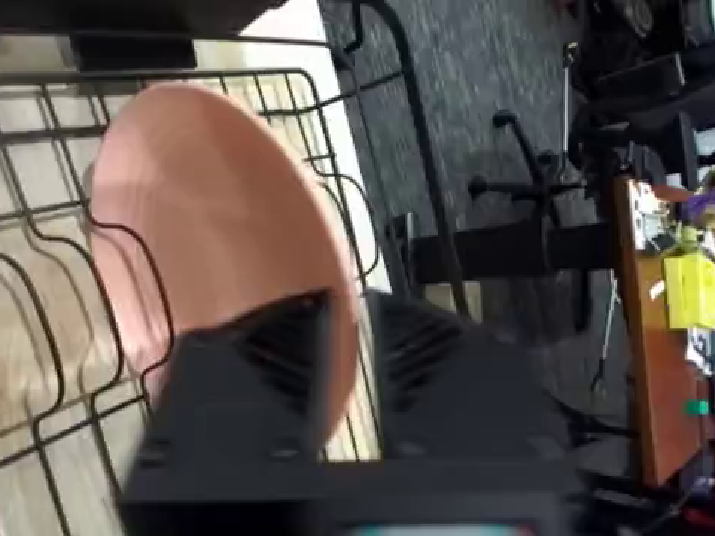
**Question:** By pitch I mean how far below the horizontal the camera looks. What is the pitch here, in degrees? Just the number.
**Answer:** 42

